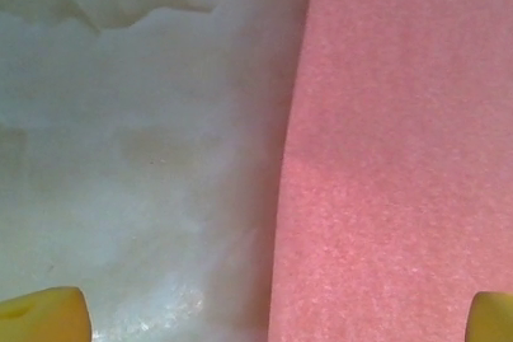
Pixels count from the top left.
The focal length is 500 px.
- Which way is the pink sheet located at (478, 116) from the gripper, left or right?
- right
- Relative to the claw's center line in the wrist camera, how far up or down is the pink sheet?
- 0.006 metres up
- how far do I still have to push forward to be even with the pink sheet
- 0.078 metres
